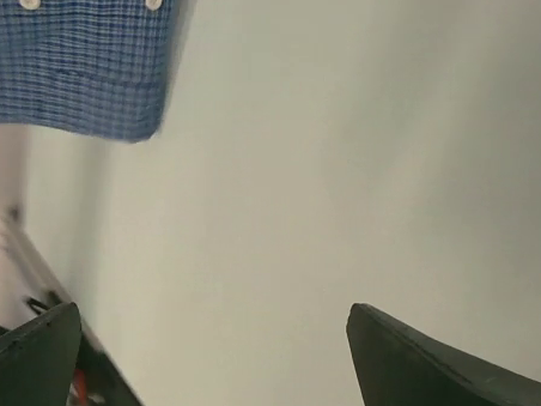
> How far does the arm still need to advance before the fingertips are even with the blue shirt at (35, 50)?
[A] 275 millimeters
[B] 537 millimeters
[A]
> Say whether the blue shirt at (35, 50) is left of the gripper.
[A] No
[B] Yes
[B]
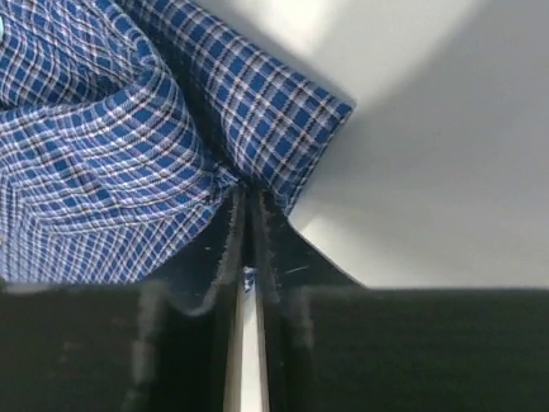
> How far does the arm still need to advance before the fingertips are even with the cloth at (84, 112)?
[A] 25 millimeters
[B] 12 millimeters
[A]
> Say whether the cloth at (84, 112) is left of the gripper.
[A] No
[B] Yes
[B]
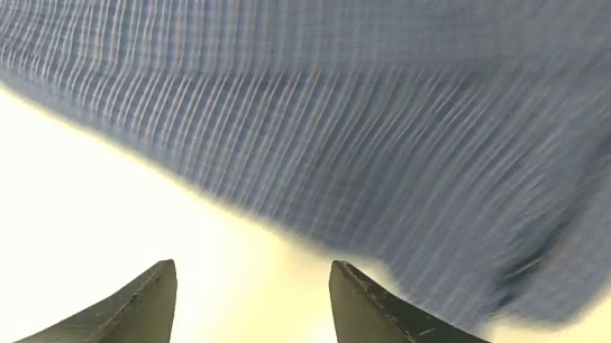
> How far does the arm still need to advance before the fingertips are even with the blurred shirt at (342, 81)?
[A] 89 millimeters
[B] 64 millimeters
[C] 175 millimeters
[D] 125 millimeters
[D]
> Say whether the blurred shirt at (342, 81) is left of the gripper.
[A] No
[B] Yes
[A]
